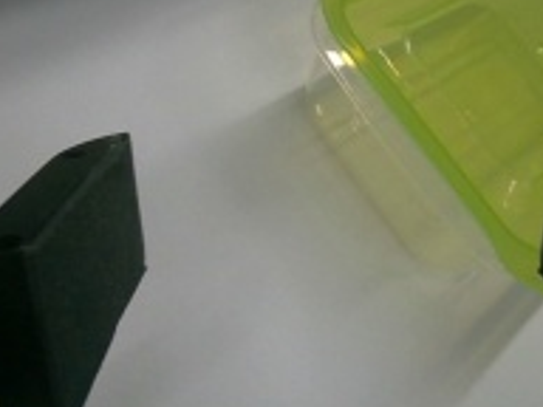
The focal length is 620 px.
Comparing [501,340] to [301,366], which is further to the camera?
[501,340]

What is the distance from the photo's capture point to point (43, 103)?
0.18 metres

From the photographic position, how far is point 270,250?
18.9 centimetres

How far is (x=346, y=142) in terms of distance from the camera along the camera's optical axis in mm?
217

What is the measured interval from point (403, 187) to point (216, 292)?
80mm

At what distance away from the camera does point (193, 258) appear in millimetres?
179

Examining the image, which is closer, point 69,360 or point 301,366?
point 69,360

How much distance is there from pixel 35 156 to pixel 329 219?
9.1 cm

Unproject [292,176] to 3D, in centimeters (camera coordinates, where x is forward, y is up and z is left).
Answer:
(20.3, 0.9, -0.7)

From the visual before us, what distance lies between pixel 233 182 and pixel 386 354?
0.234 feet

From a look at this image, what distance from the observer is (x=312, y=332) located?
0.18 meters

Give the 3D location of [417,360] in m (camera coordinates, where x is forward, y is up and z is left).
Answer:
(0.191, -0.049, -0.046)

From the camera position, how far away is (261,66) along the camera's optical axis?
8.54 inches

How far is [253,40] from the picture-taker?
0.22 metres

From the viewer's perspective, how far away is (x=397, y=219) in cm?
21.0

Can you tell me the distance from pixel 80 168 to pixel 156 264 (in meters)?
0.09

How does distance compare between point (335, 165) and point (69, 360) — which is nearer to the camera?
point (69, 360)
